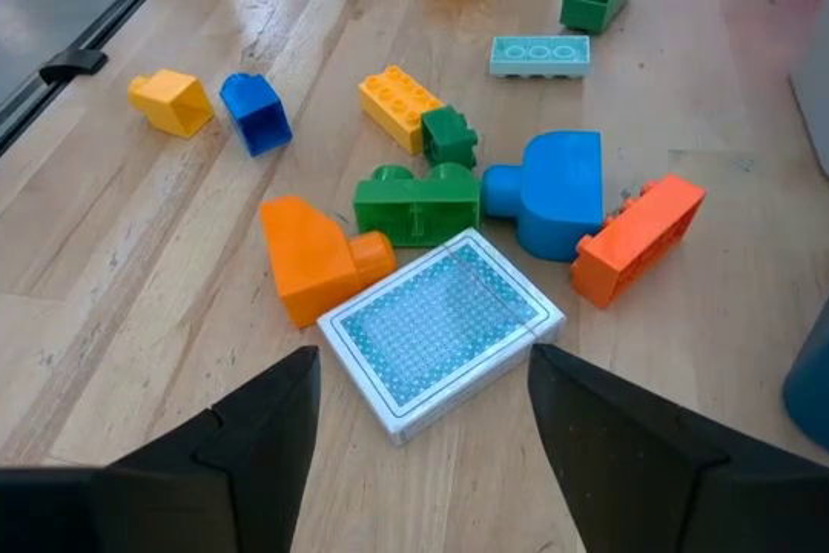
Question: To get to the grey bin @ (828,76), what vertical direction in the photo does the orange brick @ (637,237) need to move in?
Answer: up

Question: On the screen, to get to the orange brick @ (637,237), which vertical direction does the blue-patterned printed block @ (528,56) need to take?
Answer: down

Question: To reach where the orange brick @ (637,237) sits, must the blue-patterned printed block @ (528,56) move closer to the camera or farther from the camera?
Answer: closer

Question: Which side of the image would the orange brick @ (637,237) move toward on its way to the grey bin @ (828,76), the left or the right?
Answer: right

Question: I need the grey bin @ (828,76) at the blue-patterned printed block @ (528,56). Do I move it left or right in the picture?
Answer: left

